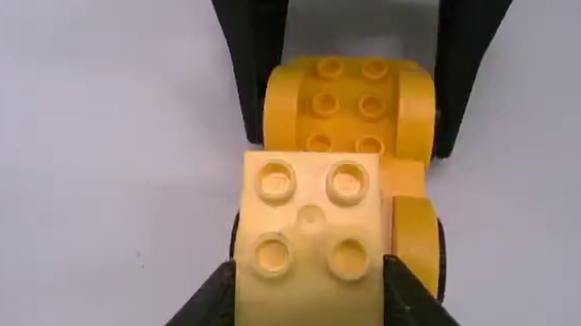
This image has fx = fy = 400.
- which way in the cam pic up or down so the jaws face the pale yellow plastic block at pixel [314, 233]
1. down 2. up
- 2.
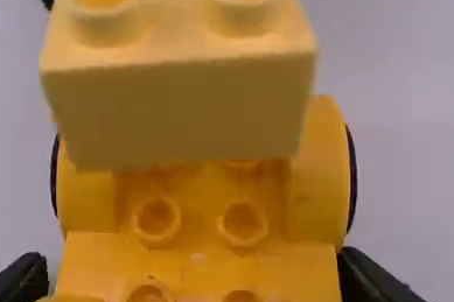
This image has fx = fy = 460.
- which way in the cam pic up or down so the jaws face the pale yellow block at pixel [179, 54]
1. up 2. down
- 1.
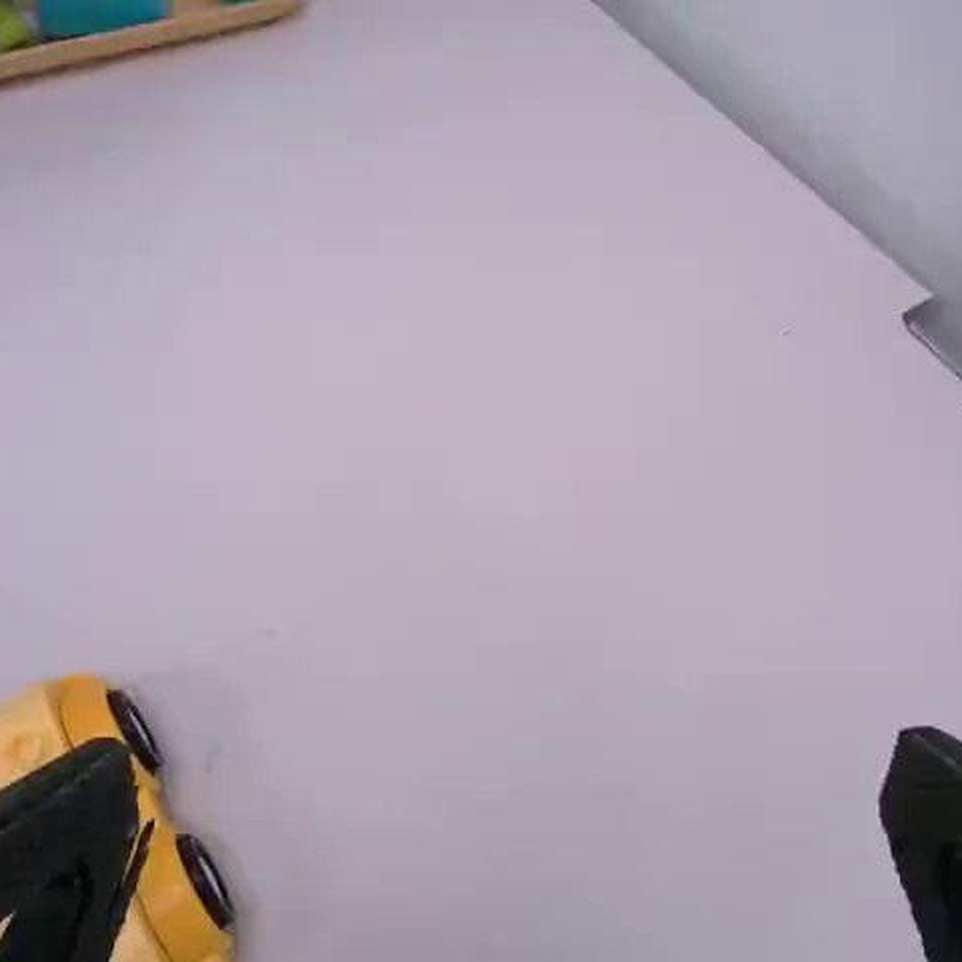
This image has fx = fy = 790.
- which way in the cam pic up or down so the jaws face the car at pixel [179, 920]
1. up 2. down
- 2.
